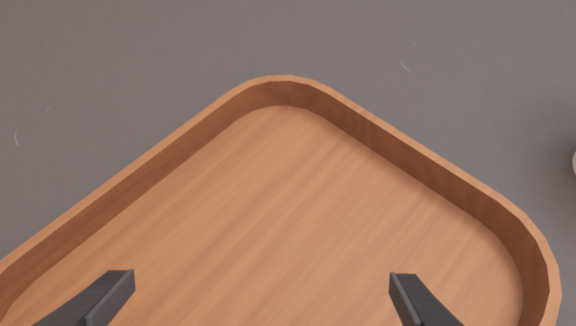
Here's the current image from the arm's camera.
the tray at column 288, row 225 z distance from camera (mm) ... 203
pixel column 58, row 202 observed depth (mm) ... 210
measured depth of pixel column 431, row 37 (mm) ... 294
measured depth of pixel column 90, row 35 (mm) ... 284
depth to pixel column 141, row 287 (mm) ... 184
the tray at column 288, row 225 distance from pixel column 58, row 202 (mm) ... 122
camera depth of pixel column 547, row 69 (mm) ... 278
